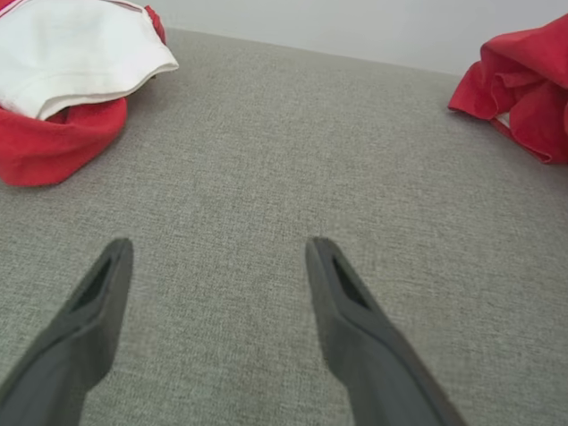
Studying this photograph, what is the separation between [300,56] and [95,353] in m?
0.361

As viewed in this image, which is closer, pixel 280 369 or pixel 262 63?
pixel 280 369

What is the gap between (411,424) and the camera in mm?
65

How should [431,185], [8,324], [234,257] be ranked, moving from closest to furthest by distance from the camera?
[8,324] < [234,257] < [431,185]

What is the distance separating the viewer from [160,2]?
0.550m

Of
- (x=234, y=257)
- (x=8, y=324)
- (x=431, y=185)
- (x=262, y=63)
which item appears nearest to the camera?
(x=8, y=324)

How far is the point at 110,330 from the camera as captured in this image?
7.9 cm

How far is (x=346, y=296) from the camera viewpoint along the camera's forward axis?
85 mm

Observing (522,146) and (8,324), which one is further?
(522,146)

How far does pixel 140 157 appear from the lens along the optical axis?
0.232 m

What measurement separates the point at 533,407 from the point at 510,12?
0.518 meters

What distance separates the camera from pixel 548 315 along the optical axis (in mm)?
200

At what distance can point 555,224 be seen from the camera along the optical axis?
24.2cm

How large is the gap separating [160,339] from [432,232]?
13.7cm

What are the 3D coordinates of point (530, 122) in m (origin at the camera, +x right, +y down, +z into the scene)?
(0.147, -0.055, 0.285)

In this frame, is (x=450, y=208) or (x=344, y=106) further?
(x=344, y=106)

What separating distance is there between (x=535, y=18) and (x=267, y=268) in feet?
1.757

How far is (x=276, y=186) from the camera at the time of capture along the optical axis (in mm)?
230

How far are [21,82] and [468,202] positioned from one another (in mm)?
231

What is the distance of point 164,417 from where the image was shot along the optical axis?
14.6cm

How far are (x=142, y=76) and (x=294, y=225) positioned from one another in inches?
4.89

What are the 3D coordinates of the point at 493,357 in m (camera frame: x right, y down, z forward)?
(0.080, 0.056, 0.182)

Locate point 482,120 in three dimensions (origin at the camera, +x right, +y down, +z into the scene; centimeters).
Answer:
(13.6, -6.4, 32.5)
